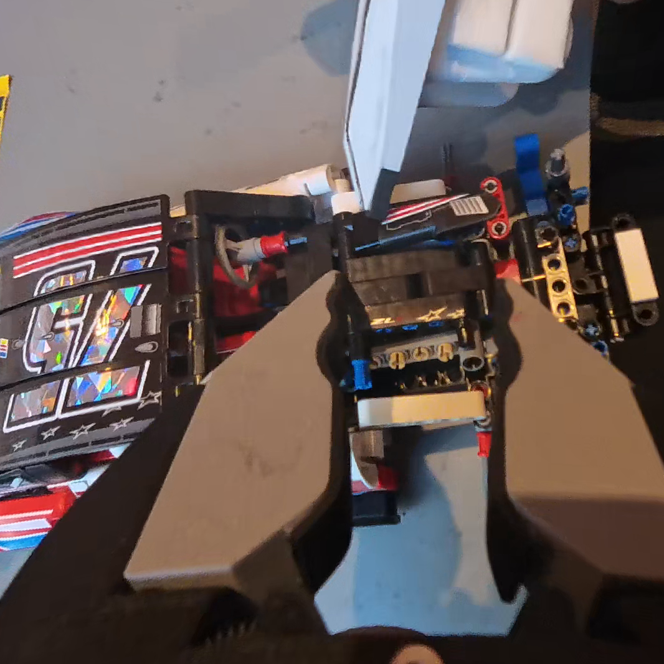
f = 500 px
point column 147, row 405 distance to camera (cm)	15.1
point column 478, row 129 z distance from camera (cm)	20.6
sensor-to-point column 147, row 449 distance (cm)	8.7
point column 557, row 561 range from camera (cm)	6.1
